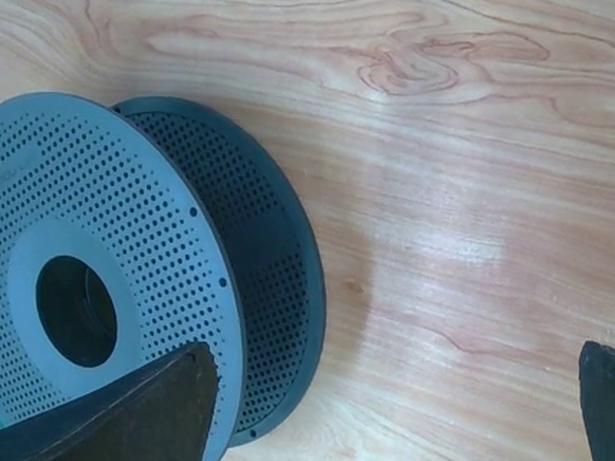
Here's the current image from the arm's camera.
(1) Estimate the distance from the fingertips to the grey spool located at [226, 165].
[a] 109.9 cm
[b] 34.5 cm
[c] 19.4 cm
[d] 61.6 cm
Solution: c
